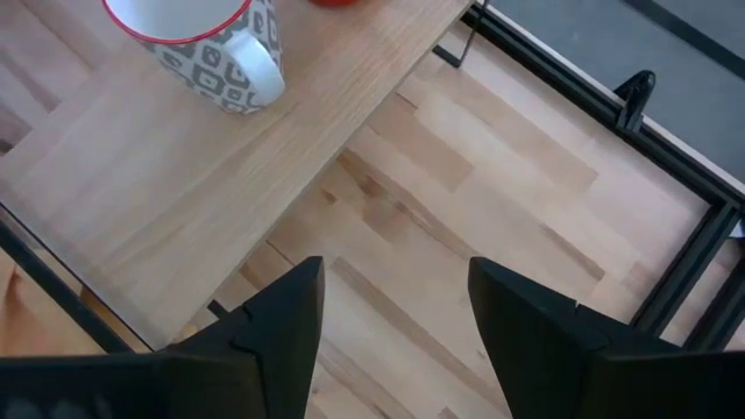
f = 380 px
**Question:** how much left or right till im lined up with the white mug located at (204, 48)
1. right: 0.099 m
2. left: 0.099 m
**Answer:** 2. left: 0.099 m

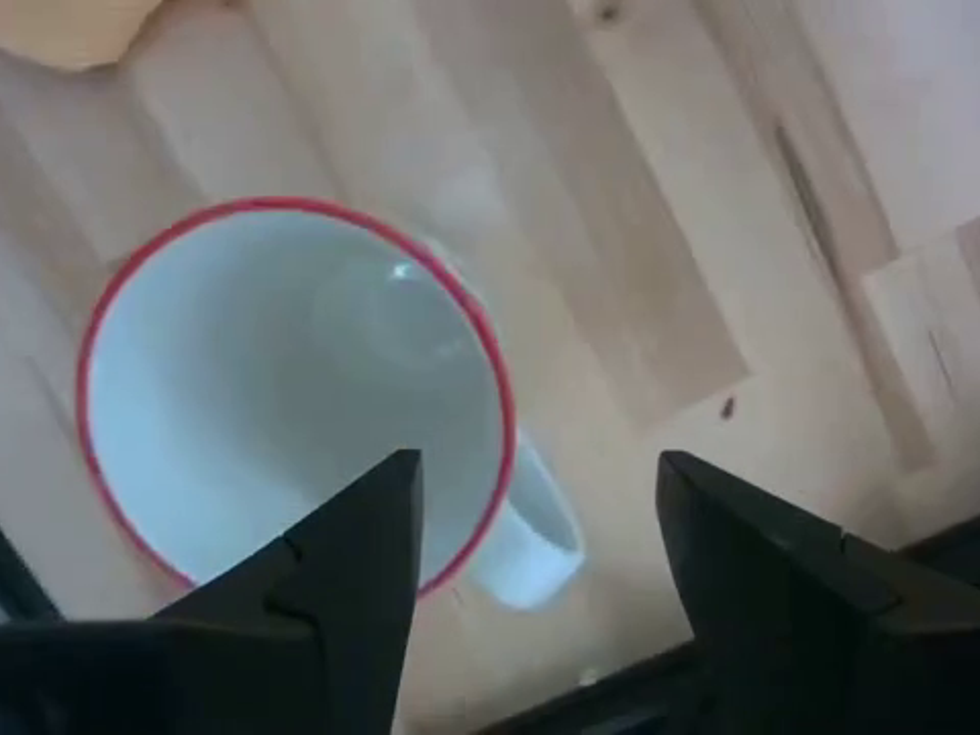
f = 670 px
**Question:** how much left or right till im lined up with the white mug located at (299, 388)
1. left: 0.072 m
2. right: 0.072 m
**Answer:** 1. left: 0.072 m

